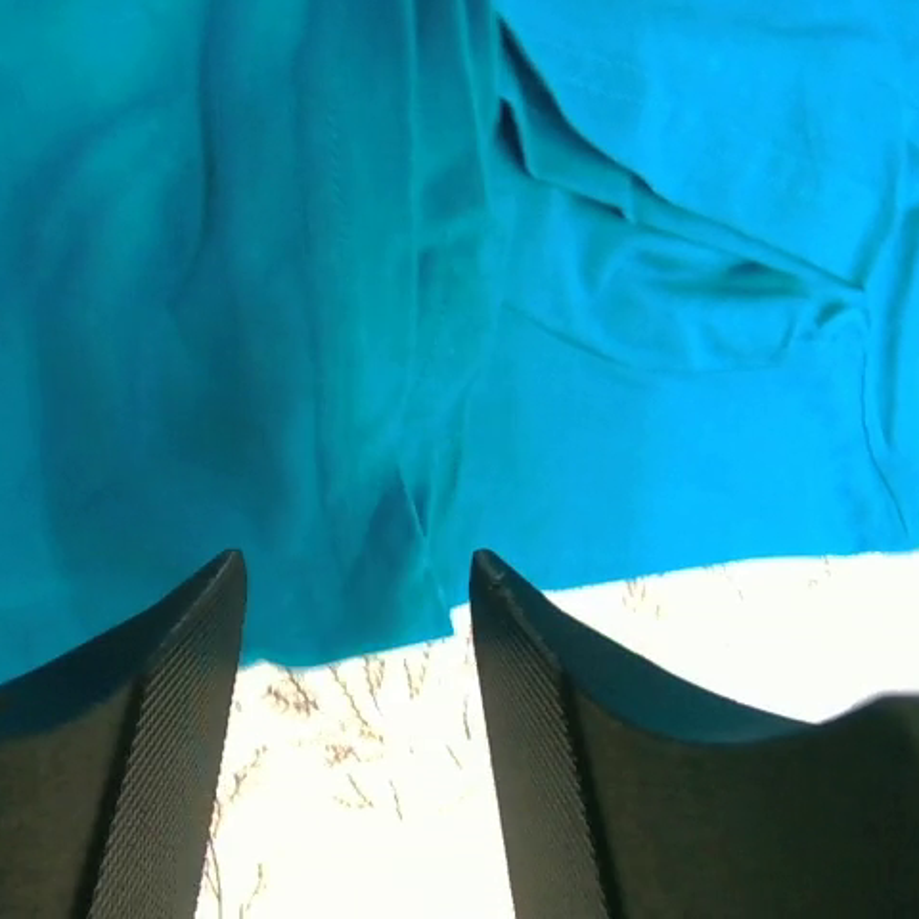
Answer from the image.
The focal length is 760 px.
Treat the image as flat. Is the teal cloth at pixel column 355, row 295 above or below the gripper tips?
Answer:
above
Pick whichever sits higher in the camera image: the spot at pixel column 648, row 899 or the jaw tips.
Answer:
the jaw tips
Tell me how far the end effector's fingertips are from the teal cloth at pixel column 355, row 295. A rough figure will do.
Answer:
roughly 5 cm
